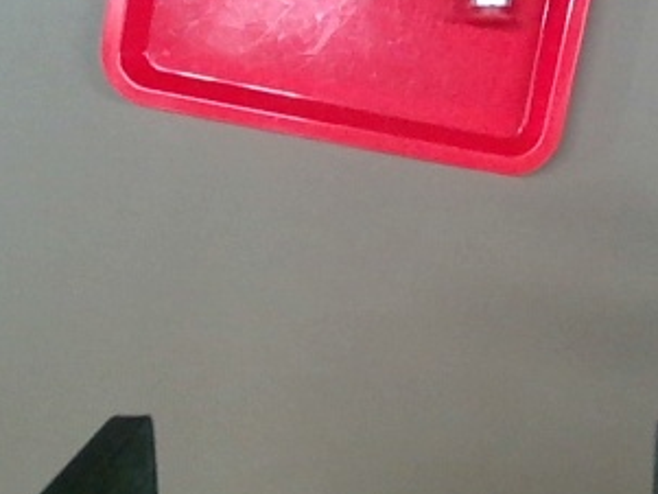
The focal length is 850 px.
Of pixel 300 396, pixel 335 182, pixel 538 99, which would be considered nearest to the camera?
pixel 538 99

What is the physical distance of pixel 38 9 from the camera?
63.5cm

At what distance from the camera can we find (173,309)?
682mm

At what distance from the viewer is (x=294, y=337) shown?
2.229ft

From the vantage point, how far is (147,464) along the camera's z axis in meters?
0.159

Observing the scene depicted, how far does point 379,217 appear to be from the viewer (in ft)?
2.136

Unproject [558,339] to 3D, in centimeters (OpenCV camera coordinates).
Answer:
(18.2, 7.4, 66.3)

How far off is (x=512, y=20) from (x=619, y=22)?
8.2 centimetres

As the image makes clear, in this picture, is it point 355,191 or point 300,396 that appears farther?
point 300,396

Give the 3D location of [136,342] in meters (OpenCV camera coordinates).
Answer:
(-0.144, 0.071, 0.690)

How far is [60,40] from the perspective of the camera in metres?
0.639

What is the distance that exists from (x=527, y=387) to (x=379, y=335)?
0.126 m

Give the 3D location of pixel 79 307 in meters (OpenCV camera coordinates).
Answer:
(-0.186, 0.043, 0.687)

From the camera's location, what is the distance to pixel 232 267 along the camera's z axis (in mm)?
670

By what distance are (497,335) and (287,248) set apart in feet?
0.580

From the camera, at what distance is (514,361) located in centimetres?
67.0

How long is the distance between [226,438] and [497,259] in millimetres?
255

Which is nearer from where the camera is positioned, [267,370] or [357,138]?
[357,138]

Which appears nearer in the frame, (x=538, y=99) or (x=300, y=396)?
(x=538, y=99)

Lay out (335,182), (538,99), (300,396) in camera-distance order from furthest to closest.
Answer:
(300,396)
(335,182)
(538,99)

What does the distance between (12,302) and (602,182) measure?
1.504 ft

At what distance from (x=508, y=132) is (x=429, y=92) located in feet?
0.219

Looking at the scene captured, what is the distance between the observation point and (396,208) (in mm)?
648
